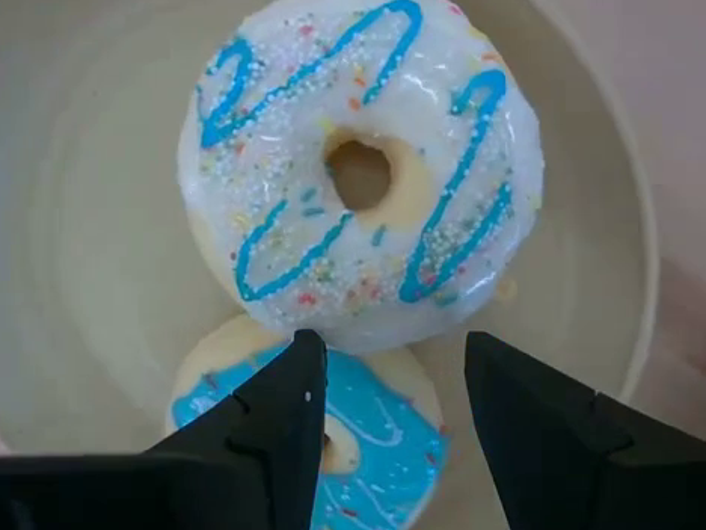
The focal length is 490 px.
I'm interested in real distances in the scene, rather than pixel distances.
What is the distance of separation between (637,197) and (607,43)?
0.04 meters

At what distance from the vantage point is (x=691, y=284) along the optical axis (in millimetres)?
141

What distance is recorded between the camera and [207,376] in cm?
12.7

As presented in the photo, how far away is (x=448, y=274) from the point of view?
0.10 meters

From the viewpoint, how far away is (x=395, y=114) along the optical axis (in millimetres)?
97

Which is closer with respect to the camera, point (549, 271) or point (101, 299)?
point (549, 271)

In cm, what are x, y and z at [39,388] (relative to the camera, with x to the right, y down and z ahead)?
(-11.3, 4.5, 17.5)

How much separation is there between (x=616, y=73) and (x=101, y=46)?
0.455 ft

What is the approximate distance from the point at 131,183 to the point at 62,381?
8.1cm

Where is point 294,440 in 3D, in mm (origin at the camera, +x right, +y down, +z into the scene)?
(-9, 26, 72)

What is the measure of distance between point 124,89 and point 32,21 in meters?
0.03

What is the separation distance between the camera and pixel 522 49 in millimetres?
126

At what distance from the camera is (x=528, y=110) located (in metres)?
0.10

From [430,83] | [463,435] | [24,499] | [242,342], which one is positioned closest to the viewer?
[24,499]

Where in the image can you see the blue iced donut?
[389,441]

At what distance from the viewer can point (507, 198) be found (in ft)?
0.33

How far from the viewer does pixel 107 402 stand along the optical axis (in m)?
0.17

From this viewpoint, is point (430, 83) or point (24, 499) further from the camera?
point (430, 83)
